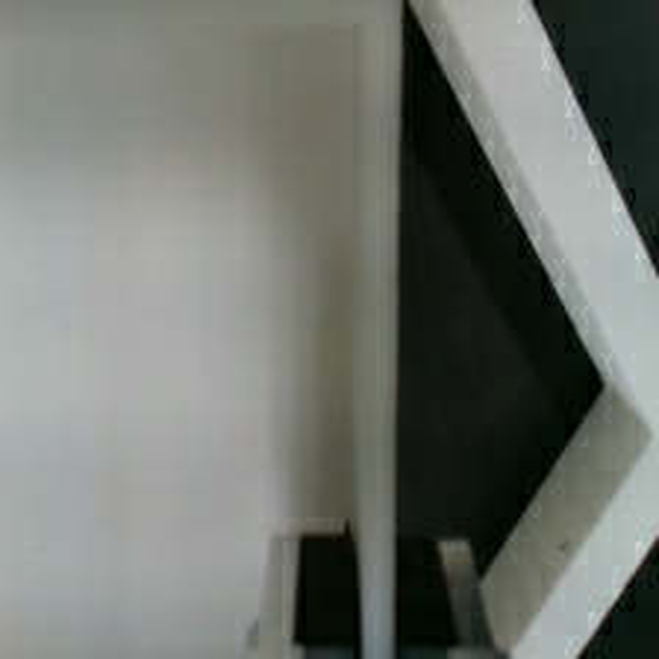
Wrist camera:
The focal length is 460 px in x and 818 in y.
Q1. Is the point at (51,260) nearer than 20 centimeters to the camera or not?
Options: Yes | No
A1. Yes

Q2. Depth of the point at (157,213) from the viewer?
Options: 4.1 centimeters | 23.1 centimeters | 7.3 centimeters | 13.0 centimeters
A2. 13.0 centimeters

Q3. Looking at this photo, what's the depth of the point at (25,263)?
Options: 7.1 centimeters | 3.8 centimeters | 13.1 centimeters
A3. 13.1 centimeters

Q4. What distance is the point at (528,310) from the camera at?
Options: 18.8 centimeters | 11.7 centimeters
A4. 18.8 centimeters

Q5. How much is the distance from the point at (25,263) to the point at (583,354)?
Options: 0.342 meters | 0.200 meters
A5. 0.200 meters

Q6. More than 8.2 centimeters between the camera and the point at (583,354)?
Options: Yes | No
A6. Yes

